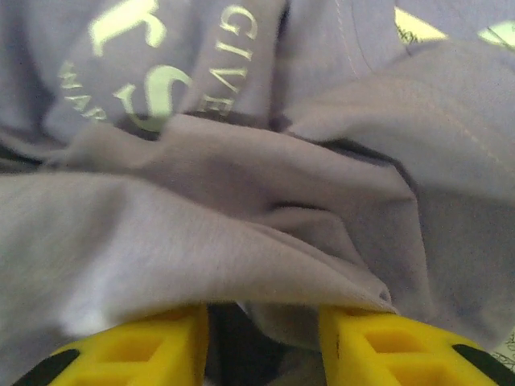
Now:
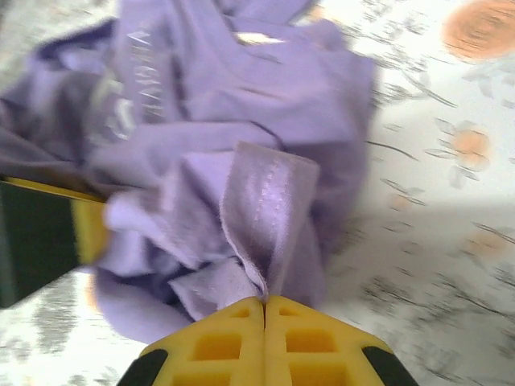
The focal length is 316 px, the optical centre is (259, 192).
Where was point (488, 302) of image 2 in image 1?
out of view
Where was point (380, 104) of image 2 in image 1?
out of view
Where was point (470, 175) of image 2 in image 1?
out of view
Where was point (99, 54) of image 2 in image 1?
out of view
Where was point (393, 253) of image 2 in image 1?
out of view
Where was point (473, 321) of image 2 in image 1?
out of view
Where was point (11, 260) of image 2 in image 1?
moved
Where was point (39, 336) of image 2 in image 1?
out of view
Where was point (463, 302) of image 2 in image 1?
out of view
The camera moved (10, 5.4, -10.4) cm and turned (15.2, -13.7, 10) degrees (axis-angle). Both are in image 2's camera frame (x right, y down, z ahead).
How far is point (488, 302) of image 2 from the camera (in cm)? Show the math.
Same point in image 1: out of view, so can't triangulate
Estimated depth ≈ 12.5 cm
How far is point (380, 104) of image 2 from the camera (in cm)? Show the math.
Same point in image 1: out of view, so can't triangulate
Estimated depth ≈ 17.5 cm
